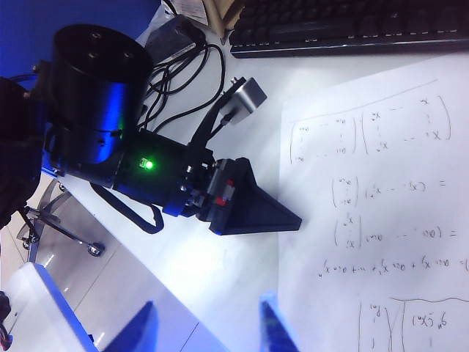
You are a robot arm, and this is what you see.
- Would moving the gripper 7 inches in its pointing direction leave it still before the paper at pixel (375, 152)?
- Yes.
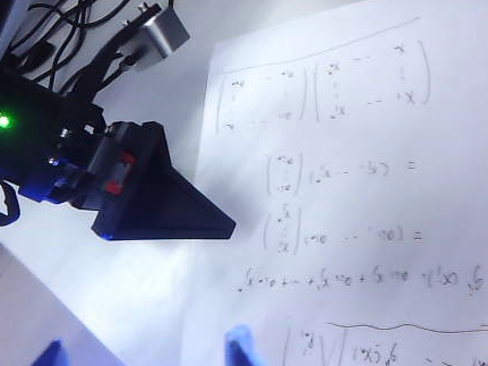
- Would moving the gripper 6 inches in its pointing direction leave it still before the paper at pixel (371, 158)?
- Yes.
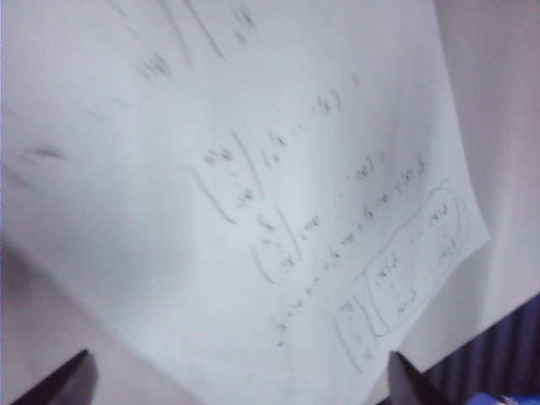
- Would moving the gripper 7 inches in its pointing direction leave it still before the paper at pixel (234, 175)?
- No.
